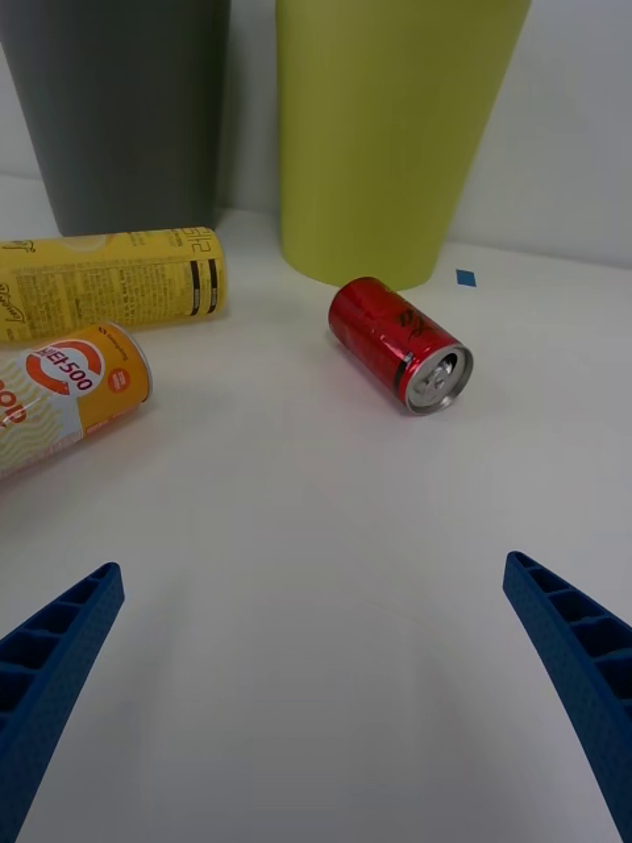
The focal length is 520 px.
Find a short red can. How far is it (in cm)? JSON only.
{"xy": [400, 343], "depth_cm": 32.4}
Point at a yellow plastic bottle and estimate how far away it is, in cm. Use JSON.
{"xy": [112, 274], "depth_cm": 34.1}
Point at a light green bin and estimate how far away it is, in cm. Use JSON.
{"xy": [395, 132], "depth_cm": 38.4}
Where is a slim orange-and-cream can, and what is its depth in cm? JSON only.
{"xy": [66, 395], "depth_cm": 25.4}
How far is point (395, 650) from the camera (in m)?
0.22
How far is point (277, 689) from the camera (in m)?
0.20
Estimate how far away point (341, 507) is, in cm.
27.4
